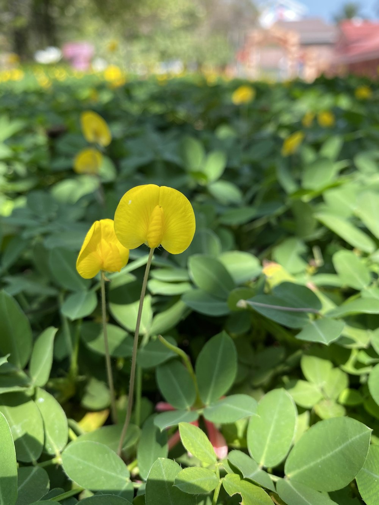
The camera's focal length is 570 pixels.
1. How far is the thin flower stem at (135, 353) from me, looking through this camera in centimeters? Just the number.
13.9
2. So is the green leaf at (329, 453) further from the camera than 6 cm, would you say? (yes/no)
Yes.
3. I'd like the distance from the camera to the surface at (13, 372). In centimeters, please. Just the number.
16.5
4. Distance of the surface at (280, 433) from camera < 12 cm? (yes/no)
No.
5. Which of the surface at (204, 401) and the surface at (353, 268) is at the greater distance from the camera?
surface at (353, 268)
6. If you measured straight from the green leaf at (329, 453) to the surface at (204, 401) with a ruler, what would you get in centimeters? Just the number.
3.7
7. need distance the surface at (280, 433) to the thin flower stem at (135, 353)
In centimeters, please. Just the number.
4.4
